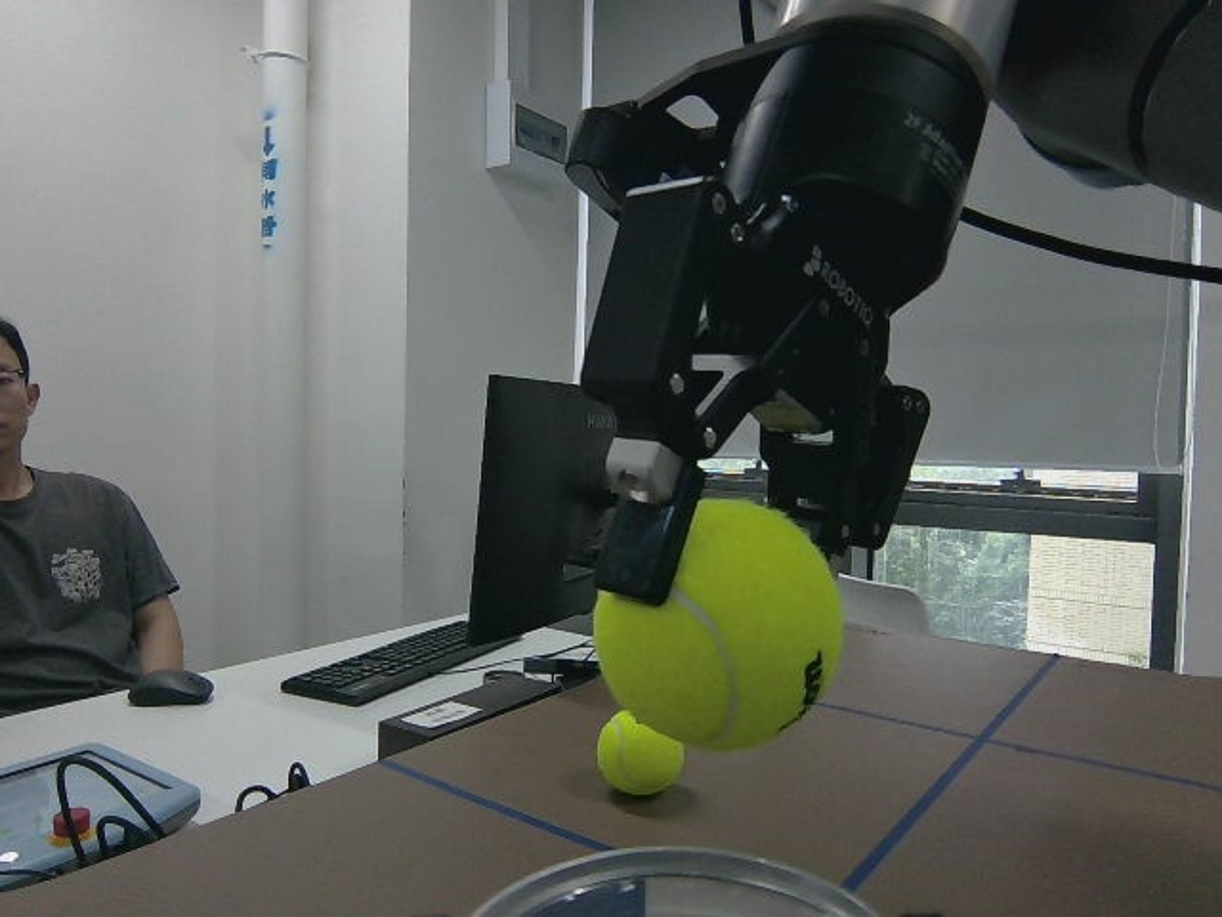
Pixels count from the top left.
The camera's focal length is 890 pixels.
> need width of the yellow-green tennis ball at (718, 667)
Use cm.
7.1 cm.
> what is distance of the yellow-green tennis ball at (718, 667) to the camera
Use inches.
9.2 in.
